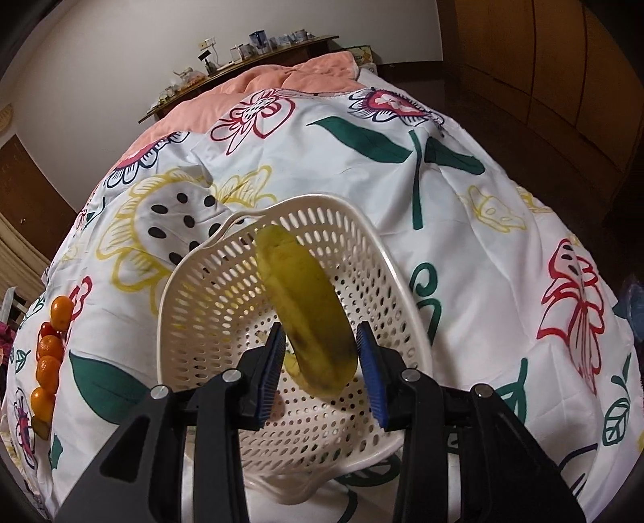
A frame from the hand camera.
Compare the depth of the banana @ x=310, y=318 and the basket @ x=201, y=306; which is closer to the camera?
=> From the camera's viewpoint, the closer of the banana @ x=310, y=318 and the basket @ x=201, y=306 is the banana.
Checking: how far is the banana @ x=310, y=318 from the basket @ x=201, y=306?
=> As the crow flies, the banana @ x=310, y=318 to the basket @ x=201, y=306 is 12.9 cm.
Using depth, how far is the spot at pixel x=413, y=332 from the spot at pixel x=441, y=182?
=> The Euclidean distance from the spot at pixel x=413, y=332 to the spot at pixel x=441, y=182 measures 18.2 cm.
